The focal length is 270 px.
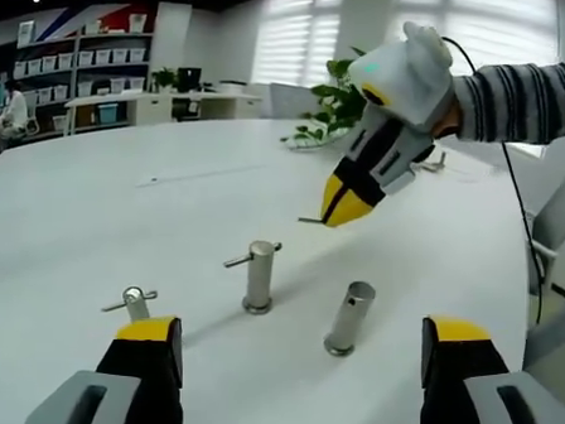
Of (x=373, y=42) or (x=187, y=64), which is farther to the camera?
(x=187, y=64)

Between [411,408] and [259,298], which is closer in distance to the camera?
[411,408]

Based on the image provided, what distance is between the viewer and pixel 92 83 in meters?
3.300

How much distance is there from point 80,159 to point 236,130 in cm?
57.7

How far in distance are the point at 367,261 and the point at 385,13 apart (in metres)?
2.946

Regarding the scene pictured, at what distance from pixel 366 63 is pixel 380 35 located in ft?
9.274

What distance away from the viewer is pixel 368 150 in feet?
0.790

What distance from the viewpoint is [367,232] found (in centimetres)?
37.7

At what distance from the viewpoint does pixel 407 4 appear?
1871 mm

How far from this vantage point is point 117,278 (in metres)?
0.225

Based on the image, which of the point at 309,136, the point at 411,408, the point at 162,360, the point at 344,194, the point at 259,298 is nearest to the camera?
the point at 162,360

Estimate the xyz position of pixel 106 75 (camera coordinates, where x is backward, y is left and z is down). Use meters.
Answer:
(-3.406, 3.056, -2.293)

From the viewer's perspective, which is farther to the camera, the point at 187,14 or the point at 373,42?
the point at 187,14

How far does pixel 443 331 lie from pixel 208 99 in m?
3.755

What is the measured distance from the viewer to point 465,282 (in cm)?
28.2

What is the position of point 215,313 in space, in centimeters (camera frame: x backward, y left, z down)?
(-21.4, 5.8, 8.7)

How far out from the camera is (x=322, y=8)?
2686mm

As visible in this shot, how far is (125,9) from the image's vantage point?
10.370 ft

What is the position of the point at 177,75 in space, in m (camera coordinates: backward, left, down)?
(-2.827, 1.329, -1.679)

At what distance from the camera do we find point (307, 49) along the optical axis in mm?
3022

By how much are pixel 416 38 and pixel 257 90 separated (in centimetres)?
371.2

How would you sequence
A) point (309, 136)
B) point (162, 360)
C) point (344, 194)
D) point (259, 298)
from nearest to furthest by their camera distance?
point (162, 360) < point (259, 298) < point (344, 194) < point (309, 136)

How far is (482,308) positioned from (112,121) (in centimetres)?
476.4
